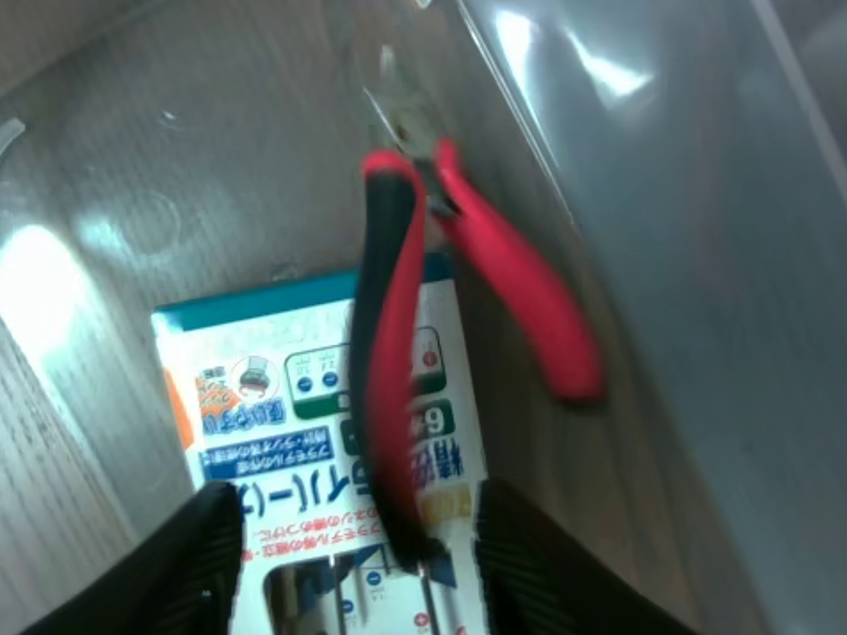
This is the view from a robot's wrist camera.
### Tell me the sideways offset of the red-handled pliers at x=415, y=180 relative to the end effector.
Right 17 millimetres.

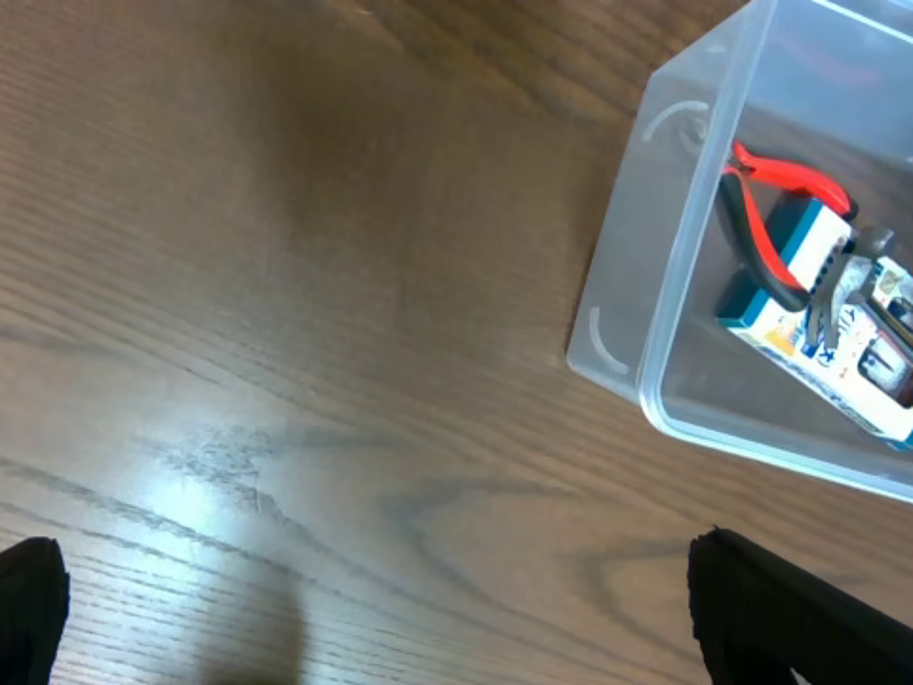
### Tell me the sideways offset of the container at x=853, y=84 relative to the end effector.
Right 217 millimetres.

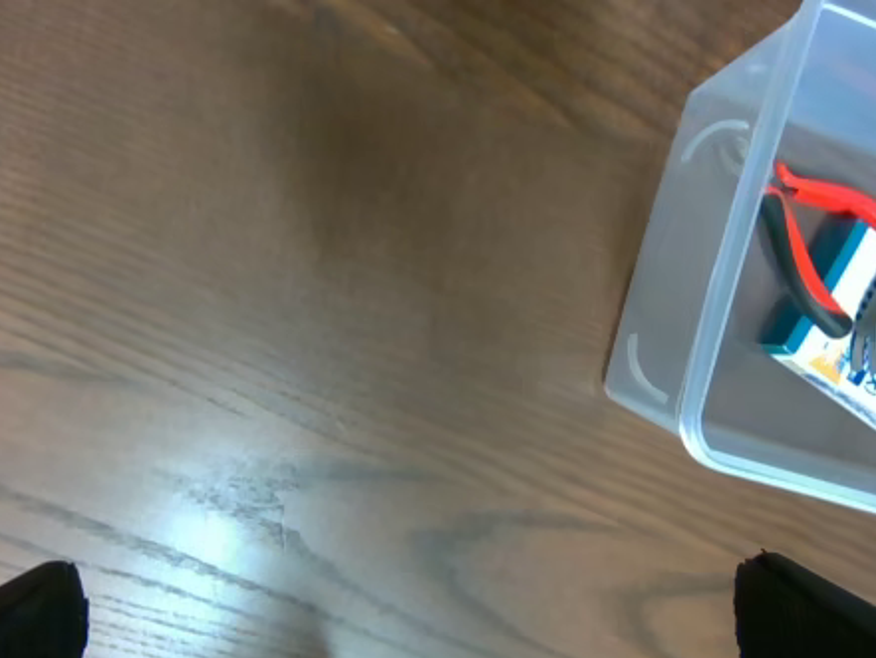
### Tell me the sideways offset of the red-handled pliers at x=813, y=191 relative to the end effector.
Right 193 millimetres.

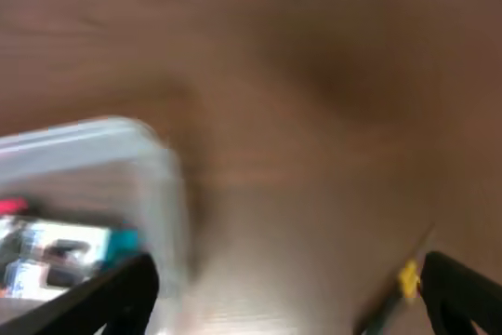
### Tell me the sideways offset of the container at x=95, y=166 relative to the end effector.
Left 217 millimetres.

